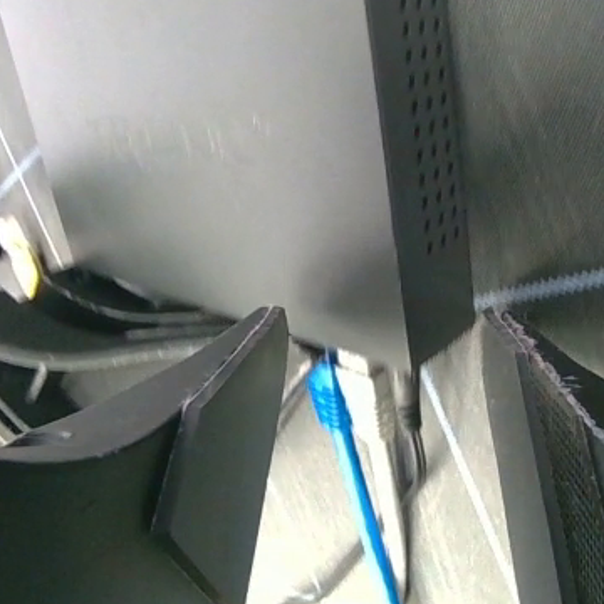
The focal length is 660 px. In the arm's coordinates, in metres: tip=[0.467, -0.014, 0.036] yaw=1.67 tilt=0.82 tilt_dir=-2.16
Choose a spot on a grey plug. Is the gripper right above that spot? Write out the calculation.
Grey plug: at (381, 415)
Where the gripper would land: (436, 291)
Gap right in the picture ≈ -0.003 m
Gap up in the picture ≈ -0.030 m
Picture right, in the arm's axes = (cos(yaw), sin(yaw)) = (cos(1.67), sin(1.67)) = (-0.099, 0.995)
Picture up, in the arm's axes = (-sin(yaw), cos(yaw)) = (-0.995, -0.099)
Move = gap right × picture right + gap up × picture up = -0.003 × (-0.099, 0.995) + (-0.030) × (-0.995, -0.099) = (0.030, 0.000) m
Target = tip + move = (0.467, -0.014) + (0.030, 0.000) = (0.497, -0.014) m
Length of the move = √(0.030² + 0.000²) = 0.030 m
Lined up (within 0.02 m)? 0.030 ≥ 0.02, so no
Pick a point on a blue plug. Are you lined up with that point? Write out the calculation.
Blue plug: at (333, 398)
Where the gripper would land: (436, 291)
Gap right in the picture ≈ -0.016 m
Gap up in the picture ≈ -0.029 m
Picture right, in the arm's axes = (cos(yaw), sin(yaw)) = (cos(1.67), sin(1.67)) = (-0.099, 0.995)
Picture up, in the arm's axes = (-sin(yaw), cos(yaw)) = (-0.995, -0.099)
Move = gap right × picture right + gap up × picture up = -0.016 × (-0.099, 0.995) + (-0.029) × (-0.995, -0.099) = (0.030, -0.013) m
Target = tip + move = (0.467, -0.014) + (0.030, -0.013) = (0.497, -0.027) m
Length of the move = √(0.030² + (-0.013)²) = 0.033 m
Lined up (within 0.02 m)? 0.033 ≥ 0.02, so no
